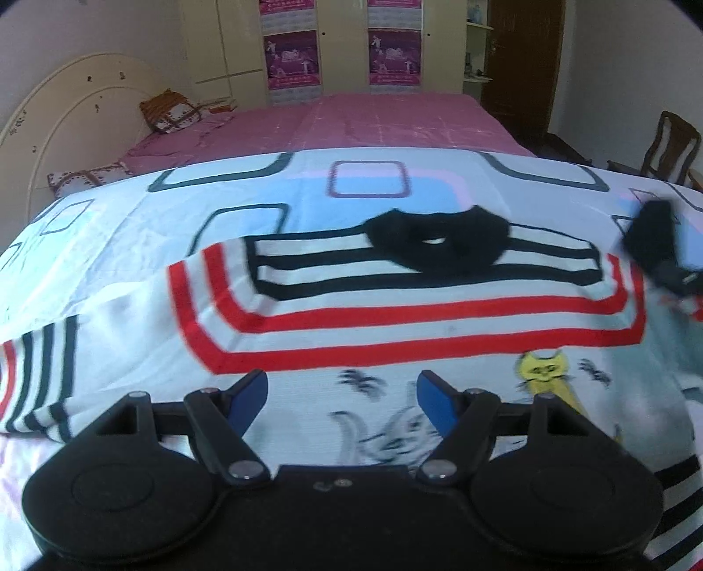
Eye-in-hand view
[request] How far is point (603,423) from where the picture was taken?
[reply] 17.3 cm.
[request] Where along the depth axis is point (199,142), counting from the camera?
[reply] 139.6 cm.
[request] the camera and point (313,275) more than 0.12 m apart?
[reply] Yep.
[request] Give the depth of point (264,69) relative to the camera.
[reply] 193.5 cm.
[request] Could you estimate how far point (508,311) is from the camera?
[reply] 25.3 cm.
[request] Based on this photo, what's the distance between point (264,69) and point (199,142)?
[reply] 107.1 cm.
